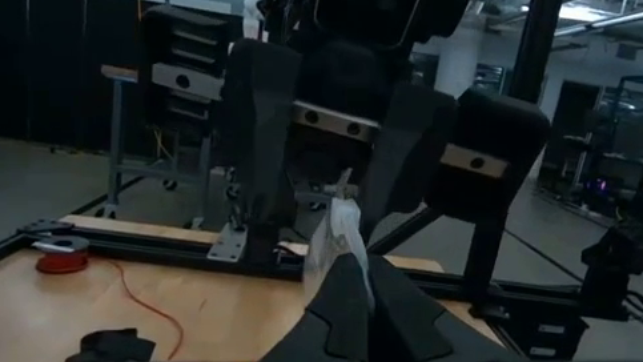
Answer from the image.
Depth difference? pixel (124, 89) vs. pixel (144, 353). (in m)
2.269 m
Depth difference? pixel (221, 210) vs. pixel (160, 317). (in m)
2.743 m
Depth difference? pixel (77, 228) vs. pixel (328, 290). (in m)
0.645 m
10 m: is pixel (80, 5) farther than that from the camera?
no
What's the length of the vector from pixel (221, 210) to pixel (77, 228) (m)?
2.572 m
Measure the straight-line distance from pixel (160, 317) to pixel (328, 290). (in m)
0.512 m
